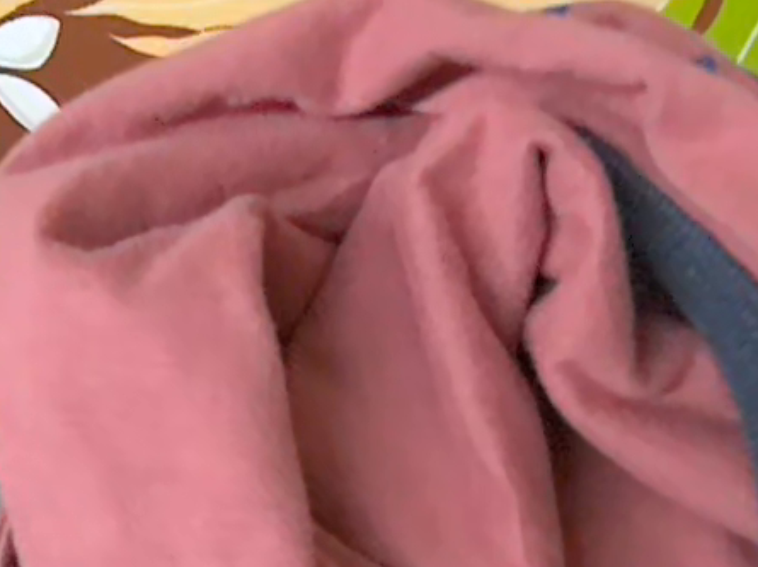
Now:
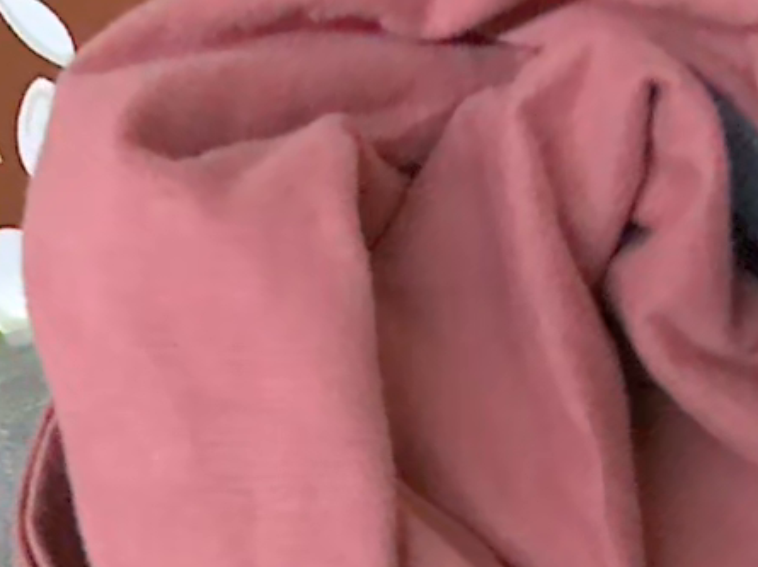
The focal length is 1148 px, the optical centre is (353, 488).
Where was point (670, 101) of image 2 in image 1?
[557, 163]
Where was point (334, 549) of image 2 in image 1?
out of view
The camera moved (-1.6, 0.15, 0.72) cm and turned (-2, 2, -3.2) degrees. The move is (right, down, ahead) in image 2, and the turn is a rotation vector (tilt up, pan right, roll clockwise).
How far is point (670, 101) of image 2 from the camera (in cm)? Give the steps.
In image 1: (557, 163)
Lens distortion: small, but non-square pixels can throw off triangulation
Estimated depth ≈ 15.1 cm
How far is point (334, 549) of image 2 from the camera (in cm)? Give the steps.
In image 1: out of view, so can't triangulate
Estimated depth ≈ 14.2 cm
